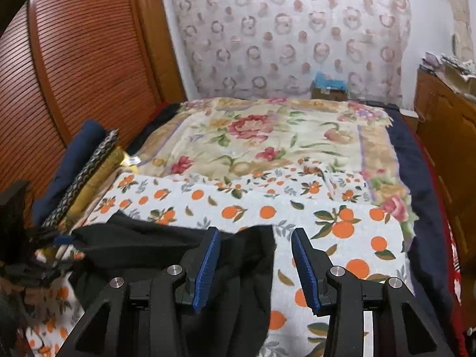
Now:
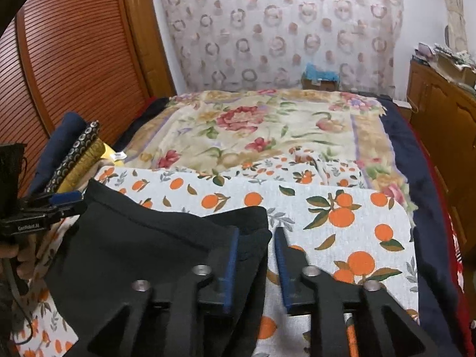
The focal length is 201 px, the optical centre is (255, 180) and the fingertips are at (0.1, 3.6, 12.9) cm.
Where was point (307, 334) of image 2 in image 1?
[312, 327]
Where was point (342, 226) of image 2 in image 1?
[343, 237]
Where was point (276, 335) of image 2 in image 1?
[285, 327]
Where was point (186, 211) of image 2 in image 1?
[208, 220]
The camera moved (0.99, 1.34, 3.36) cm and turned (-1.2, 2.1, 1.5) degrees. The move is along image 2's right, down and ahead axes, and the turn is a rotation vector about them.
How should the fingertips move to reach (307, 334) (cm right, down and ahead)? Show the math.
In image 1: (312, 327)
Lens distortion: large, but it mostly cancels out here
Without the rotation = (312, 327) rotated by (1.2, -2.1, -1.5) degrees = (307, 318)
Shift in y = 318 - 334 = -16 px
Pixels from centre = 318 - 180 = 138 px
Depth = (focal length * move down - pixels from centre * move ahead) / shift = (201 * 1.34 - 138 * 3.36) / (-16) = (269.34 - 463.68) / (-16) = -194.34 / (-16) = 12.1 cm
Right of the camera: about 4.2 cm
Down from the camera: about 12.2 cm
Offset = (right, down, depth) - fingertips = (4.2, 12.2, 12.1) - (0.1, 3.6, 12.9) = (4.1, 8.6, -0.8) cm
Would closing now pinch that exact spot? no
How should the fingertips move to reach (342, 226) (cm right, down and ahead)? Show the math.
In image 1: (343, 237)
Lens distortion: too large to triangulate
Depth by eye: about 18.0 cm
Right of the camera: about 8.5 cm
Down from the camera: about 4.4 cm
Offset = (right, down, depth) - fingertips = (8.5, 4.4, 18.0) - (0.1, 3.6, 12.9) = (8.4, 0.8, 5.1) cm
Would closing now pinch that exact spot? no
